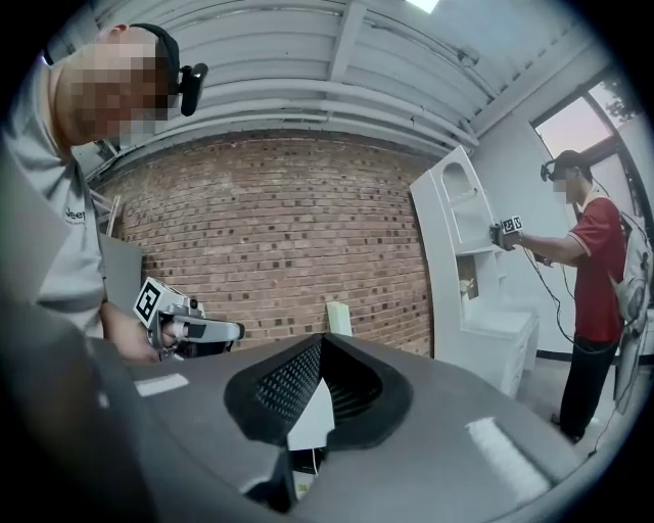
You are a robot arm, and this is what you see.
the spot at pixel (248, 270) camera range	0.89 m
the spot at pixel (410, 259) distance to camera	1.12 m
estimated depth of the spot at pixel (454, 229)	0.83 m
